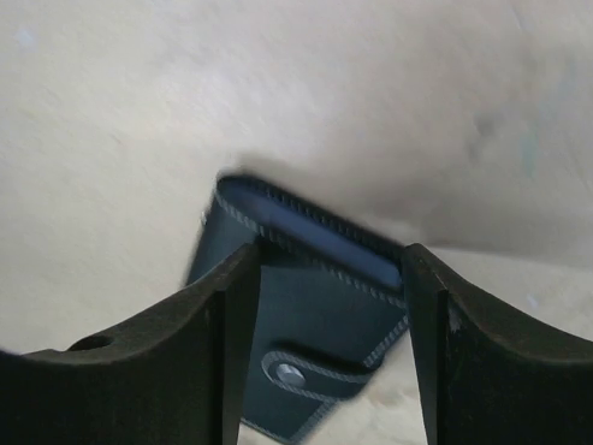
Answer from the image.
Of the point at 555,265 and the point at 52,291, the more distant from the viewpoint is the point at 52,291.
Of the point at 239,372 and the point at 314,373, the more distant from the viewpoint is the point at 314,373.
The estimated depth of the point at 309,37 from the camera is 128 mm.
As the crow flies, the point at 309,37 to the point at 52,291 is 189 mm.
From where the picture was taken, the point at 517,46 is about 111 mm away.
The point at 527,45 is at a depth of 110 mm.
